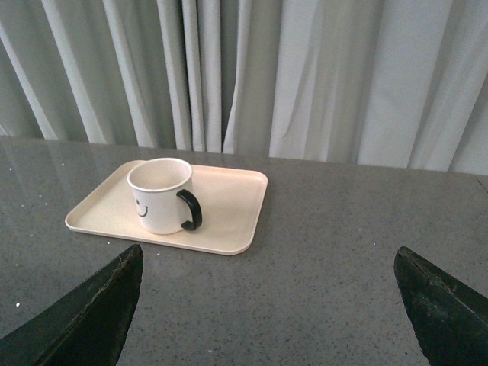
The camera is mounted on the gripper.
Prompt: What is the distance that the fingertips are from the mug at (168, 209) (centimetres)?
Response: 35.1

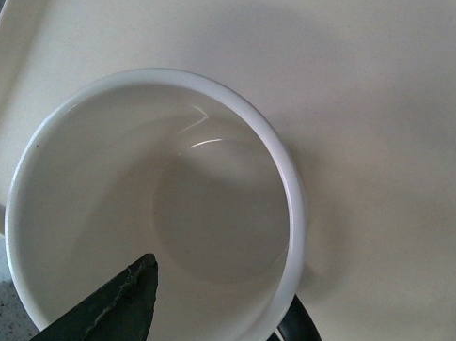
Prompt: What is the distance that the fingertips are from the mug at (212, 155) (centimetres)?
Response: 11.4

